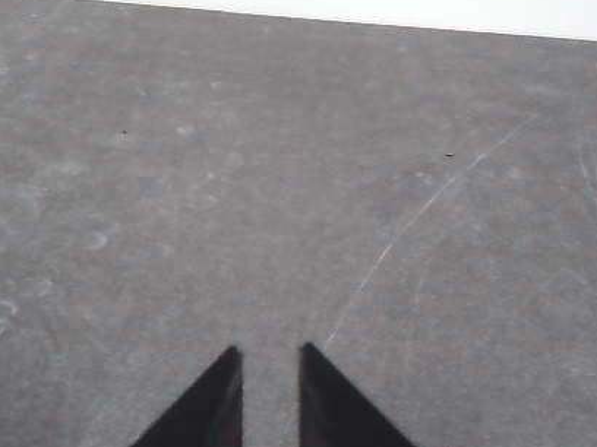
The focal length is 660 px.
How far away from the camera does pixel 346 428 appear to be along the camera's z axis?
9.0 centimetres

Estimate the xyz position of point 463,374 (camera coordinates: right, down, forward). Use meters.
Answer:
(0.072, 0.067, 0.296)

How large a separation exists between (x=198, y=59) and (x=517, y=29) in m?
0.33

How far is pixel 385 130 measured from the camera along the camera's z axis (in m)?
0.49

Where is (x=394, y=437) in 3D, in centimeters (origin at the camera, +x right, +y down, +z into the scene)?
(1.3, 2.8, 8.9)

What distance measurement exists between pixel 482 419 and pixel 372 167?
0.21 metres

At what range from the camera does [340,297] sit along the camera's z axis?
0.33 meters

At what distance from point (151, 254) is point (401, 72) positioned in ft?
1.13

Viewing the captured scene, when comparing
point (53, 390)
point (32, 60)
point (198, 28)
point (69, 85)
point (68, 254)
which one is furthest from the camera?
point (198, 28)

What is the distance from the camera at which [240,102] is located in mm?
508

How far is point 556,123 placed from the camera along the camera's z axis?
53.5 cm

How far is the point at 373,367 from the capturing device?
0.29 metres

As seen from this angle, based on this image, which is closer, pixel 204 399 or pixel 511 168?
pixel 204 399

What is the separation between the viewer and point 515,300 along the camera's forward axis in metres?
0.34

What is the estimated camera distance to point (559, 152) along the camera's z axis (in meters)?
0.49

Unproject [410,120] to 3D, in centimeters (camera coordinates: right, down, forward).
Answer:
(8.6, -8.0, 51.3)

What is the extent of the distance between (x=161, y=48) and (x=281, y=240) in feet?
0.99

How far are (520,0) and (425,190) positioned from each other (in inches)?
13.30

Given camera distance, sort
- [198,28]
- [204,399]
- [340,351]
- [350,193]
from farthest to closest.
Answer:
[198,28], [350,193], [340,351], [204,399]

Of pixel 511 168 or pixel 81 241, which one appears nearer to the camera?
pixel 81 241

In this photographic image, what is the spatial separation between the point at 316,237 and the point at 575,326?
137mm

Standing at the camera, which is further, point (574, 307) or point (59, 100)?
point (59, 100)

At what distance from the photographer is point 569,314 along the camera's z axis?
33.8 cm
